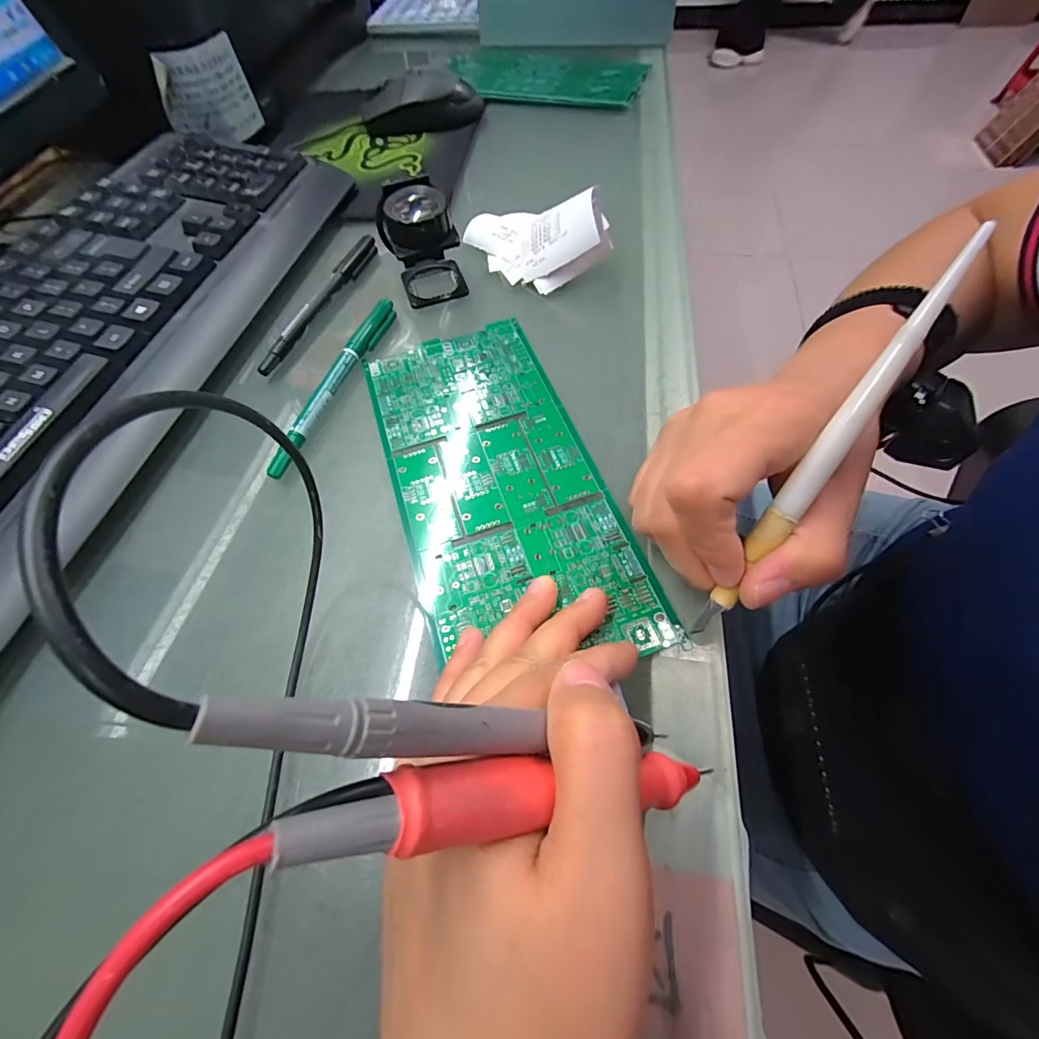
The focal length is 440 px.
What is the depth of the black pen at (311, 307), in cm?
29.5
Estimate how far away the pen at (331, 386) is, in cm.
25.7
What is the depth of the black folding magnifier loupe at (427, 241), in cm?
28.4
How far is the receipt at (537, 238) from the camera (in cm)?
30.5
